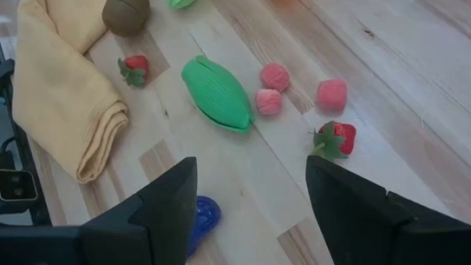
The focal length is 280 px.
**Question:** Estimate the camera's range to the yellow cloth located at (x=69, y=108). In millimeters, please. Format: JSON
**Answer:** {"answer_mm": 361}

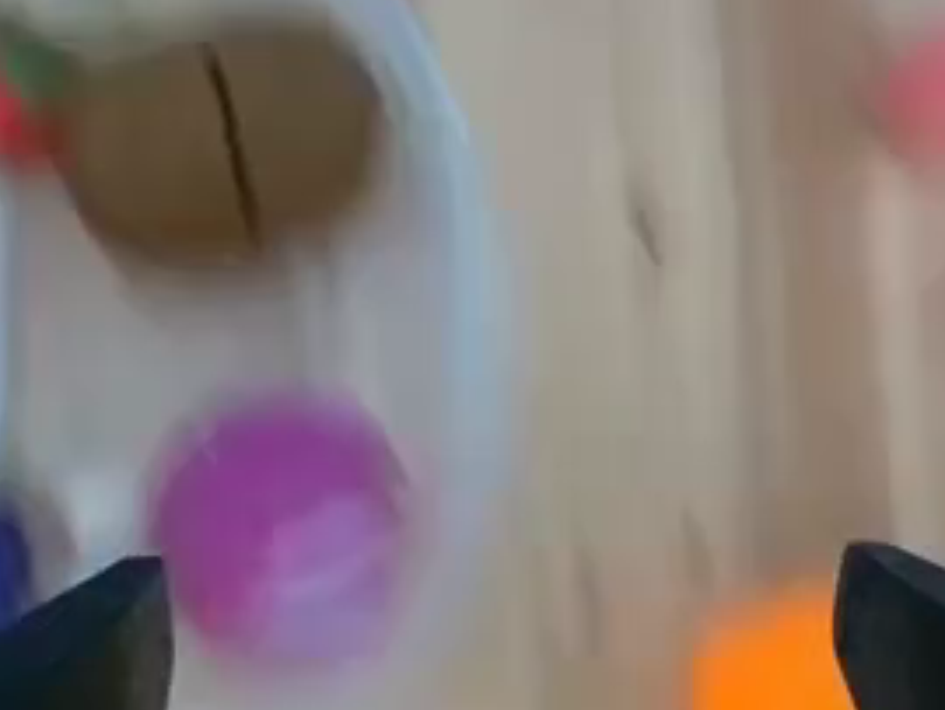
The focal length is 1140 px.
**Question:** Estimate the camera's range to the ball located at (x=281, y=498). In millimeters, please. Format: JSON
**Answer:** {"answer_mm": 202}

